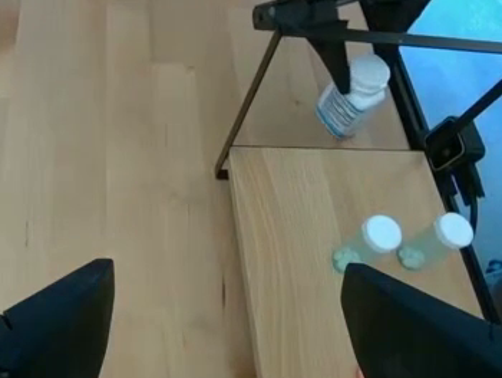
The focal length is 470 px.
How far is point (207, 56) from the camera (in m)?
0.52
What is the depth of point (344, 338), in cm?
34.9
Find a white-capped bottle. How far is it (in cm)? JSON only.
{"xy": [379, 239], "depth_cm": 32.2}
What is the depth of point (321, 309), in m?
0.36
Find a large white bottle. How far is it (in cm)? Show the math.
Pixel: (344, 111)
Edge pixels: (326, 125), (385, 63)
Apparent span = √((385 - 326)² + (125 - 63)²) = 86 px
Real span ≈ 8.5 cm
Depth = focal length · real span / apparent span = 470 · 8.5 / 86 = 46.5 cm
